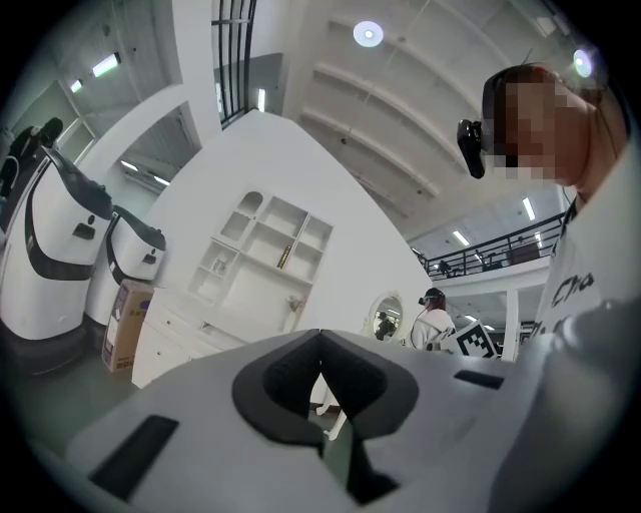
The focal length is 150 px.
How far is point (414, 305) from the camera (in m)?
1.924

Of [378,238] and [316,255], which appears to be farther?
[378,238]

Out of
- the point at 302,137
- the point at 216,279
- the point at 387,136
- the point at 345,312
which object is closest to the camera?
the point at 216,279

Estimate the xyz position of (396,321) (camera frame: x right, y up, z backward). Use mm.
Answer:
(1001, -846, -1778)

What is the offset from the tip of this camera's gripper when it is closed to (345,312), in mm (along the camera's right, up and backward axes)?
(268, -554, -1480)

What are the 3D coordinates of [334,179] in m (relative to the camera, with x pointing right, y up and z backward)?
(0.201, 1.094, -2.004)

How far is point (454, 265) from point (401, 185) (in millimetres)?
3513

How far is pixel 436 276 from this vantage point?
4596 mm

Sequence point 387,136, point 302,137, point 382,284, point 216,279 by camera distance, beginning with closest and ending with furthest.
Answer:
point 216,279
point 382,284
point 302,137
point 387,136

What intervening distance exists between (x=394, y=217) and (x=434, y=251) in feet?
8.999

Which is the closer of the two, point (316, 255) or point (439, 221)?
point (316, 255)

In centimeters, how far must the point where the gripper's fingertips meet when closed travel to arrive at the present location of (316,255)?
145.5

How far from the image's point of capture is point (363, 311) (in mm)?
1661

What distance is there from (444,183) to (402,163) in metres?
1.888

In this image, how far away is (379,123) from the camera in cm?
368.8

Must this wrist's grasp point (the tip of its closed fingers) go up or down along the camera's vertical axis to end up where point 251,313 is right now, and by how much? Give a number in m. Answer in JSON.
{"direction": "down", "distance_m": 0.483}

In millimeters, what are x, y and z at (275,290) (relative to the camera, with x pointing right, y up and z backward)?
(-434, -329, -1445)

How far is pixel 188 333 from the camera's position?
2.003 ft

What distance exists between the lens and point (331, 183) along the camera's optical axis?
1964 millimetres

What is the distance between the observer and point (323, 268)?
1.632m

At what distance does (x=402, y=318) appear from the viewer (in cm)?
178.1

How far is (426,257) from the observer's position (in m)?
6.393

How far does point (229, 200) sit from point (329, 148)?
193.28 inches

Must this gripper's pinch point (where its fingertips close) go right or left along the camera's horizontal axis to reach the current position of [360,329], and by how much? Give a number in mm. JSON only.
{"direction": "right", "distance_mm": 451}

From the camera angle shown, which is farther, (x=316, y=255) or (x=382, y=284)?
(x=382, y=284)

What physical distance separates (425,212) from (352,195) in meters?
5.188

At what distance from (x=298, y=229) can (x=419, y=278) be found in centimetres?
194.1
